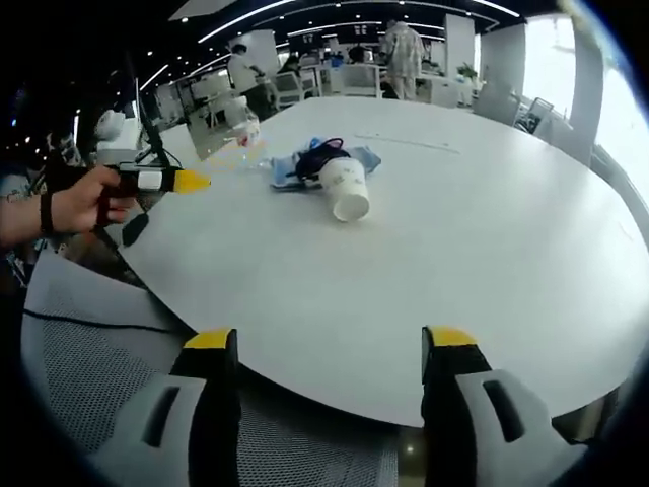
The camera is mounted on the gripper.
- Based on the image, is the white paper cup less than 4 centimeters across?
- No.
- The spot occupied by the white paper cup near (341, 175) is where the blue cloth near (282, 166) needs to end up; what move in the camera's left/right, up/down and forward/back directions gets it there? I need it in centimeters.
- 11.2 centimeters right; 5.8 centimeters down; 12.3 centimeters back.
